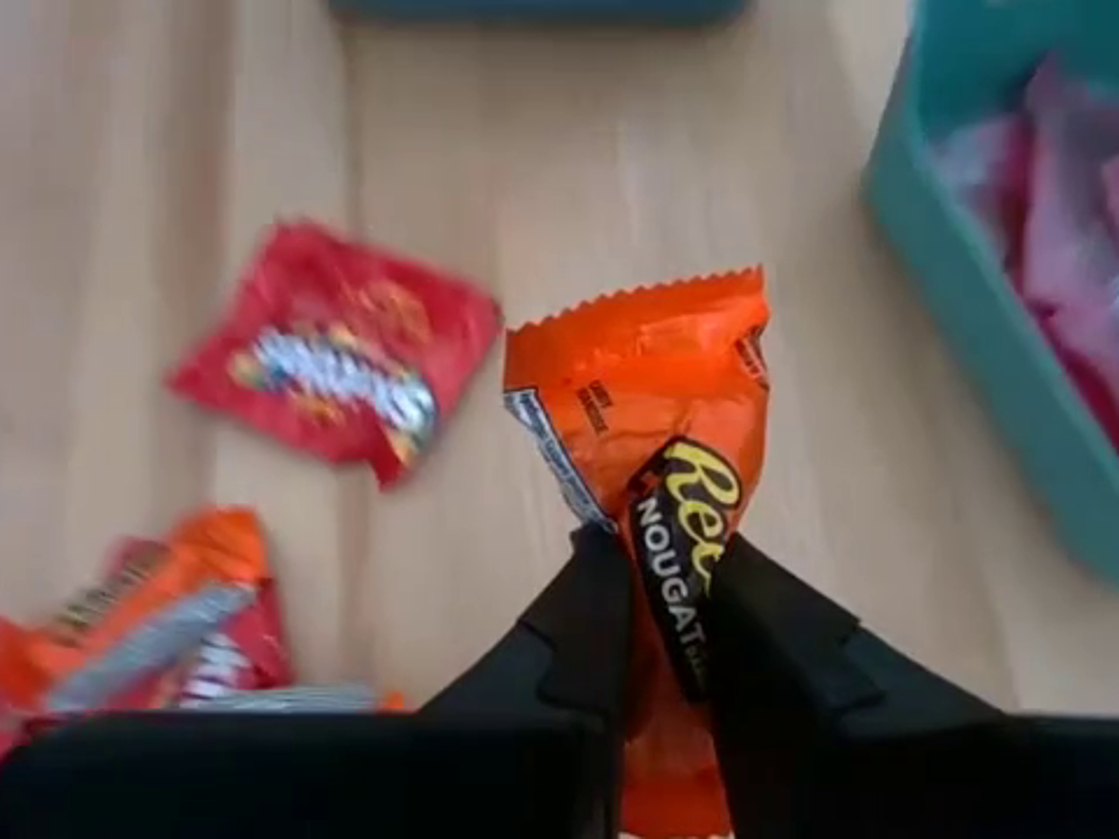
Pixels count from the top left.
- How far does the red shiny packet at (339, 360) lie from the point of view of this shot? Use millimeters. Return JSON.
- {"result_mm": 235}
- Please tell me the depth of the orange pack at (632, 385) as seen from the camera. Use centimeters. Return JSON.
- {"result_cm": 9.9}
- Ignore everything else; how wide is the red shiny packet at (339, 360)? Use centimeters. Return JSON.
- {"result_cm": 8.1}
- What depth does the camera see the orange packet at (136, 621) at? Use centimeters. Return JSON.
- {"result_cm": 20.2}
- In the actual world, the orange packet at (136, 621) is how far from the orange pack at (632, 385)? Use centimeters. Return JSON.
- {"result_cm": 17.6}
